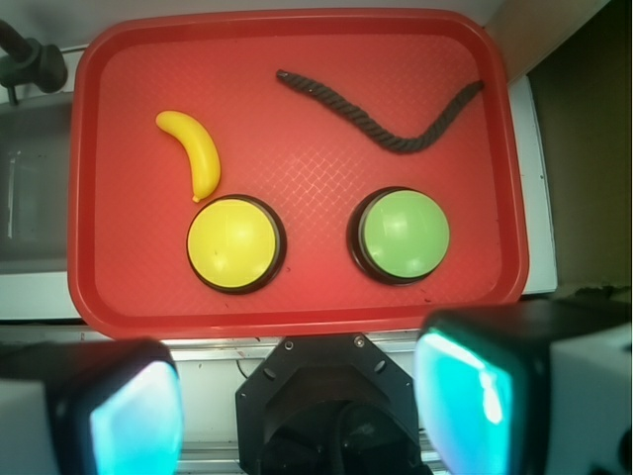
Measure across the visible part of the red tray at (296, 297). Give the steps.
Physical size ≈ 41.5 cm
Opposite edges: (71, 181), (516, 164)
Size in the image = √((516 − 71)² + (181 − 164)²) = 445 px
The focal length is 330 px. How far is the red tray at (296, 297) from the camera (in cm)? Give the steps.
Distance = focal length × physical size / size in the image = 330 × 41.5 / 445 = 30.8 cm
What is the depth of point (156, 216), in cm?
29.8
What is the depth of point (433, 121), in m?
0.31
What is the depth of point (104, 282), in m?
0.29
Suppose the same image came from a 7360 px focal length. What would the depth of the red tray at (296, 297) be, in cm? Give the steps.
Distance = focal length × physical size / size in the image = 7360 × 41.5 / 445 = 686.4 cm
